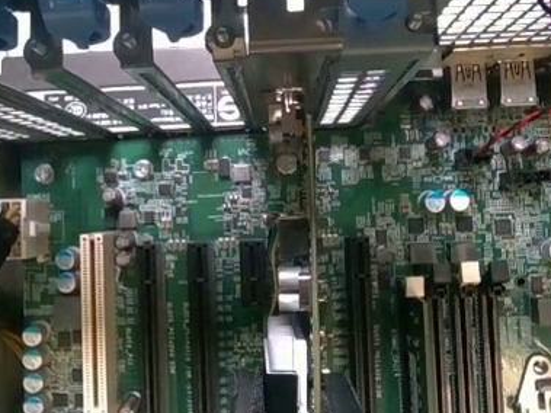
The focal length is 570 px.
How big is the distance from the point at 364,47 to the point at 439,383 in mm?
151

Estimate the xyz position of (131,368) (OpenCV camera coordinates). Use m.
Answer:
(-0.057, 0.064, 0.228)

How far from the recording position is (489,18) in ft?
0.539

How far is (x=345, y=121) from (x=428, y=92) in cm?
3.7

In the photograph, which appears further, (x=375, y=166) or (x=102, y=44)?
(x=375, y=166)

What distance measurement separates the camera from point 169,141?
0.230 metres

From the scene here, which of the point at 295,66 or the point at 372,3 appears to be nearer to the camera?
the point at 372,3

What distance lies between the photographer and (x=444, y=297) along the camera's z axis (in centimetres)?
22.0

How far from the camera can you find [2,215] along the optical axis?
0.206 m

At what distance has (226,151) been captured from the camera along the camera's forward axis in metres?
0.230

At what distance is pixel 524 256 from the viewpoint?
22.7 cm

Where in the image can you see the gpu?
[294, 297]

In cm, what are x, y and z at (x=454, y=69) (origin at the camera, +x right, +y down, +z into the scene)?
(6.6, -5.1, 21.1)

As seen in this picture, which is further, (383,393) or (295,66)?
(383,393)

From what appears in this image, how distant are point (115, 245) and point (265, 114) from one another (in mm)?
84

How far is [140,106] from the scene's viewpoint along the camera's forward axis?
17.6cm

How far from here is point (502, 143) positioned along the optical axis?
0.226 m

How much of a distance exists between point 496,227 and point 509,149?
31 millimetres

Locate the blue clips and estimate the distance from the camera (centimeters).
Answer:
(166, 0), 10.8 centimeters
